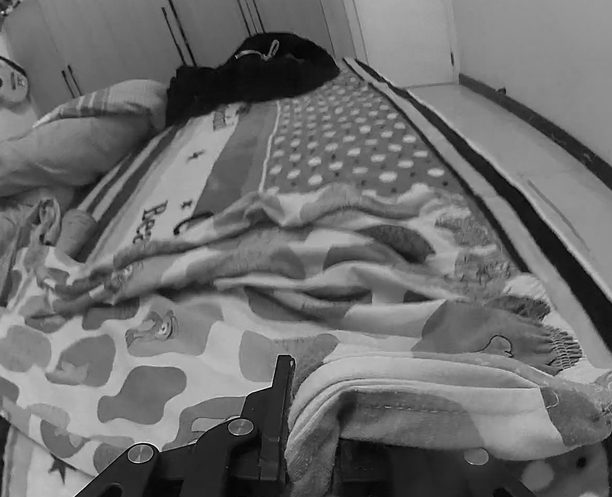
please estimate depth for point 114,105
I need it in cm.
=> 81 cm.
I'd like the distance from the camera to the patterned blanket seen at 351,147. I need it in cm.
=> 46 cm.
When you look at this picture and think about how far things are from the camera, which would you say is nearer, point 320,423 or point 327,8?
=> Point 320,423.
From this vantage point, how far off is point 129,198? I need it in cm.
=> 60 cm.
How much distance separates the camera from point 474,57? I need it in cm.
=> 194 cm.
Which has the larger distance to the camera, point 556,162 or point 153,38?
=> Point 153,38.
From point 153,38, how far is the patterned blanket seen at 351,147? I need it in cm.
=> 183 cm.
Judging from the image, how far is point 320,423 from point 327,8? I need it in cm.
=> 208 cm.
